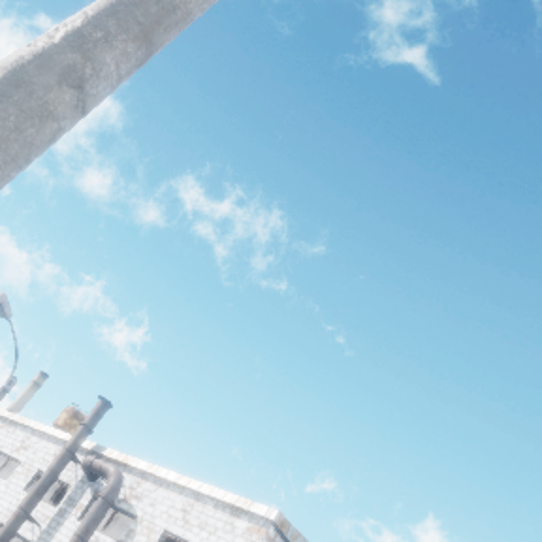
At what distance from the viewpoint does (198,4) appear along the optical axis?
2.54m

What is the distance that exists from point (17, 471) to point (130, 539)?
911 centimetres

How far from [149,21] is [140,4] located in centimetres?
8

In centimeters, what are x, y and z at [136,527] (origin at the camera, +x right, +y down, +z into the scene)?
(-527, 926, 2405)

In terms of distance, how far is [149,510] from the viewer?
2438cm

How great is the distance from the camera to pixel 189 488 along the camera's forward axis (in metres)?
24.0

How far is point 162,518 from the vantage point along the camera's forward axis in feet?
78.2

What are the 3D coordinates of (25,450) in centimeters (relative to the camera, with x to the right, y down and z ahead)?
(-1243, 863, 3062)

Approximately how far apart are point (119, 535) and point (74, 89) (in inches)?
1627

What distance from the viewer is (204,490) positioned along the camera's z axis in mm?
23594

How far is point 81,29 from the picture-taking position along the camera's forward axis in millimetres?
2071

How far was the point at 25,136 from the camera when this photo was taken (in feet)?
6.15

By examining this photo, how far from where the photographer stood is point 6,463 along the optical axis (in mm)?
42420

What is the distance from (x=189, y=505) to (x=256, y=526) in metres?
3.13

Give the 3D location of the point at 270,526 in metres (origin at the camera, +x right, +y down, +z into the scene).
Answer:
(-0.29, 8.07, 21.80)

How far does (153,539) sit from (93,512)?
2.49m

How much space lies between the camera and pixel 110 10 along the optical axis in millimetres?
2171
